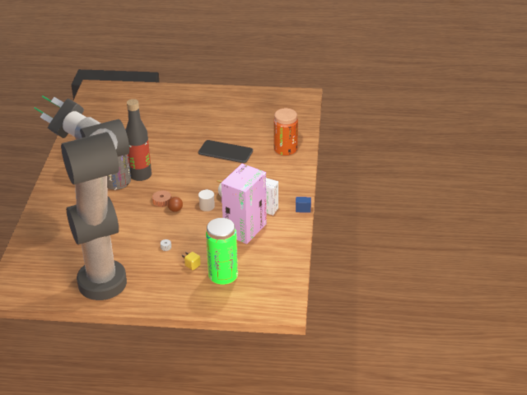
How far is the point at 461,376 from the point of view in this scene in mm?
2923

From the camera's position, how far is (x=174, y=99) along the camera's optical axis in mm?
2851

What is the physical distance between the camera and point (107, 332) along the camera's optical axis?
308.4 centimetres

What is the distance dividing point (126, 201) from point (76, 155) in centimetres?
61.2

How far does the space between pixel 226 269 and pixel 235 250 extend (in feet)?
0.166

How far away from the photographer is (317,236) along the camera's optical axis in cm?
345.5

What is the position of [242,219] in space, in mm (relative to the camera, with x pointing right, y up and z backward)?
(-51, -53, -2279)

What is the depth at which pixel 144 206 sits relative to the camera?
2.444 m

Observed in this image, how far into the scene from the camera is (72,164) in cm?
185.2

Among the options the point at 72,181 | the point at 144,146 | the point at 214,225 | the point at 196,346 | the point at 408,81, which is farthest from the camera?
the point at 408,81

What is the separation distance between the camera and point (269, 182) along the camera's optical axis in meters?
2.375

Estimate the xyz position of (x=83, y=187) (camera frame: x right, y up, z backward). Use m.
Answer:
(-0.370, 0.021, -1.936)

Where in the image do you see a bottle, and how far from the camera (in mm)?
(137, 144), 2455 mm

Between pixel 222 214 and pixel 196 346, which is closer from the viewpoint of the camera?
pixel 222 214

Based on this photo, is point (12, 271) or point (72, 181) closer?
point (72, 181)

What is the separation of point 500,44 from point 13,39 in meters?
2.388

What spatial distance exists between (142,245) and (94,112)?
0.639m

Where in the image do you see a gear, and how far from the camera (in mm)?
(160, 198), 2440 mm

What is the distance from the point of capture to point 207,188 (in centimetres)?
250.2
